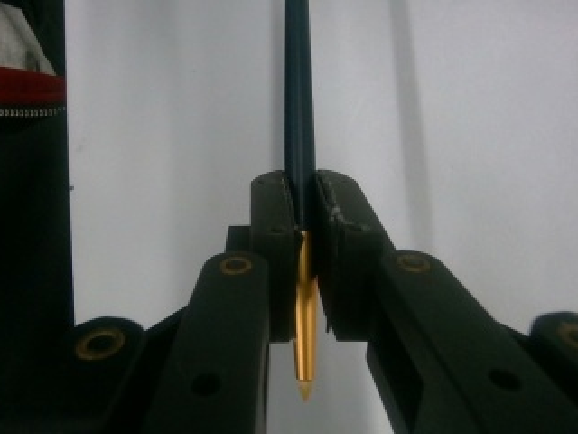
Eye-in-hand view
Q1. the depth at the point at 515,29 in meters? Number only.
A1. 0.156

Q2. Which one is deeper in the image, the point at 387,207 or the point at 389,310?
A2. point at 387,207

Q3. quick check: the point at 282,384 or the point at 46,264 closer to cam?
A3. point at 282,384

